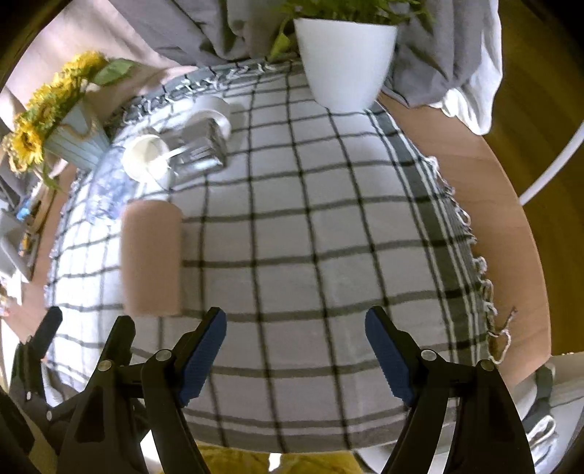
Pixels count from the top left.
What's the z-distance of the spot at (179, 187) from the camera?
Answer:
265 mm
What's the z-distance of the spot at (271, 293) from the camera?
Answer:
204 mm
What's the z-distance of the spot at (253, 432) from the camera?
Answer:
156 mm
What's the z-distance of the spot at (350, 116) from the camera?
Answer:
282 mm
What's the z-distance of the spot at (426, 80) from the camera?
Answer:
239 mm
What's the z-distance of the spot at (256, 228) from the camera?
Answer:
230 mm
